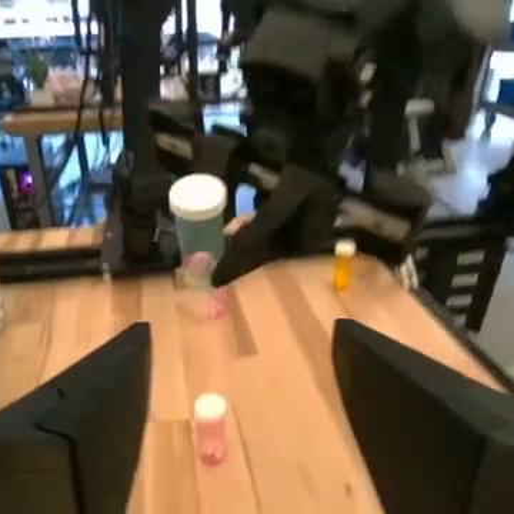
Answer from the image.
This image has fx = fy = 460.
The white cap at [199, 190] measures 3 cm across.
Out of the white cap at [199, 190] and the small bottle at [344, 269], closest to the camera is the white cap.
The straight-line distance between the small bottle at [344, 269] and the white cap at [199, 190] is 47 cm.
